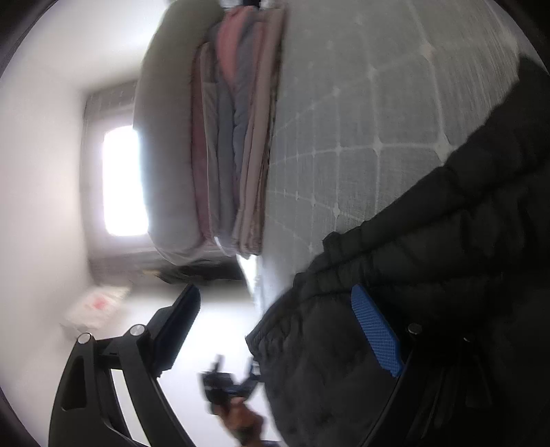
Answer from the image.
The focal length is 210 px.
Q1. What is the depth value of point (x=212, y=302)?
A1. 202.3 centimeters

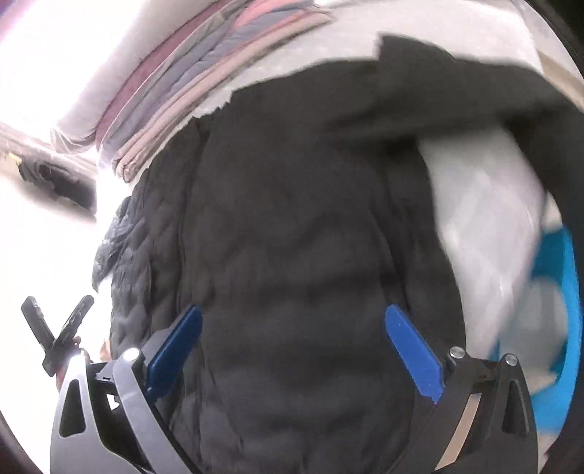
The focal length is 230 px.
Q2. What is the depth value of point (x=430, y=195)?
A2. 19.1 centimeters

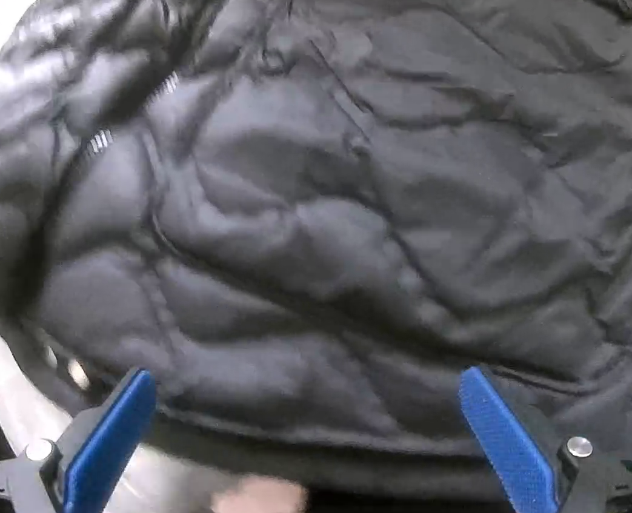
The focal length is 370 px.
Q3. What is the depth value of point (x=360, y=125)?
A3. 20.5 centimeters

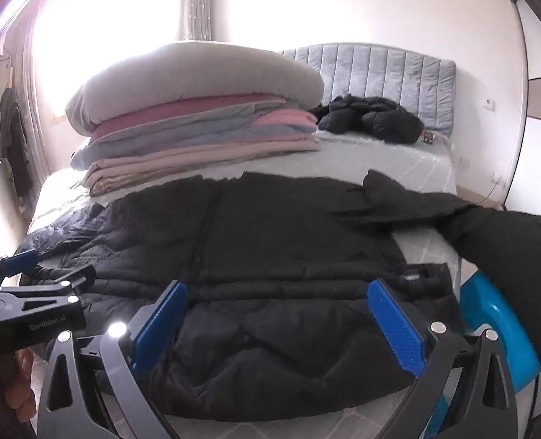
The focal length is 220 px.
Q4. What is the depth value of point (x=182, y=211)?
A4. 43.8 centimeters

